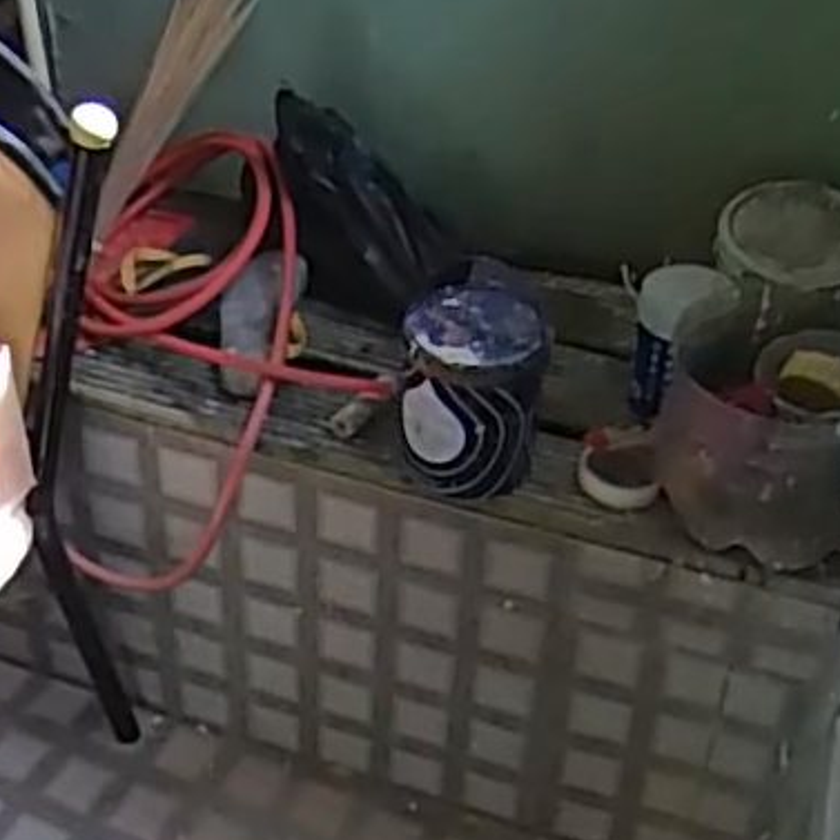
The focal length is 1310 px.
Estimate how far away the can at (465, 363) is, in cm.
140.0
